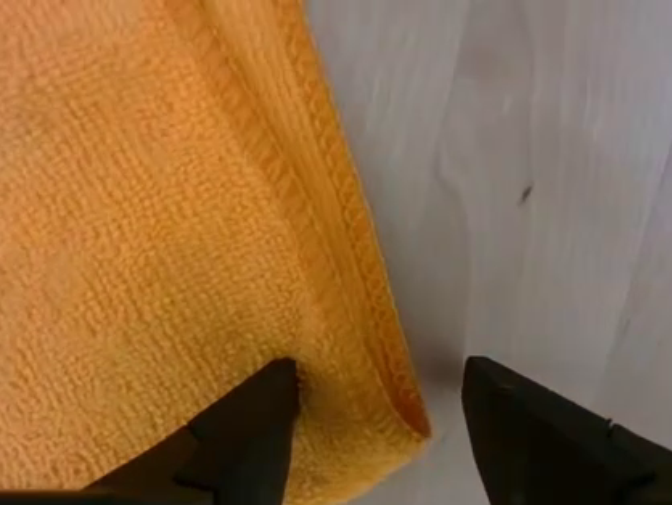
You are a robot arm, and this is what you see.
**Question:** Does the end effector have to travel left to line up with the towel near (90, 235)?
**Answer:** Yes

